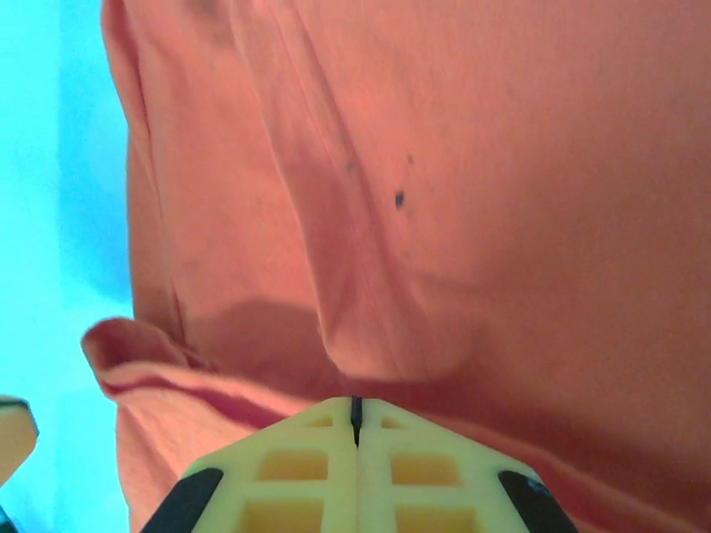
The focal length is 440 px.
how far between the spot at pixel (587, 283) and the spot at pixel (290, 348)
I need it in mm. Around 88 millimetres
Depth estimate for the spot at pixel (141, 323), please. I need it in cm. Around 16.7 centimetres
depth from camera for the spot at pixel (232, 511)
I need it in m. Around 0.055 metres
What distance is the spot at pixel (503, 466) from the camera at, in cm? Around 6.4 centimetres
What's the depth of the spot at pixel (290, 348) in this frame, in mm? Around 141 millimetres
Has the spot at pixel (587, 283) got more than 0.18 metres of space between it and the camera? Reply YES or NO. NO
